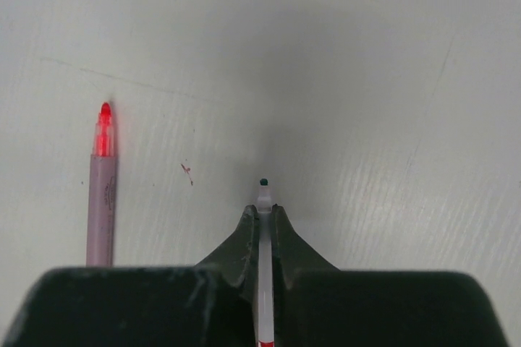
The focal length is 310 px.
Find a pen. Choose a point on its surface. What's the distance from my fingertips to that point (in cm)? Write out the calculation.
Where the fingertips would meet: at (267, 213), depth: about 14.9 cm
Pen: at (101, 186), depth: about 15.4 cm
Forward = object depth - fingertip depth = 15.4 - 14.9 = 0.5 cm
Right of the fingertips: about -8.2 cm
Down from the fingertips: about -1.3 cm
Total distance = sqrt(forward^2 + right^2 + down^2) = sqrt(0.5^2 + (-8.2)^2 + (-1.3)^2) = 8.3 cm
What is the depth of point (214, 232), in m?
0.159
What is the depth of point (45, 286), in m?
0.034
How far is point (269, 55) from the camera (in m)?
0.145
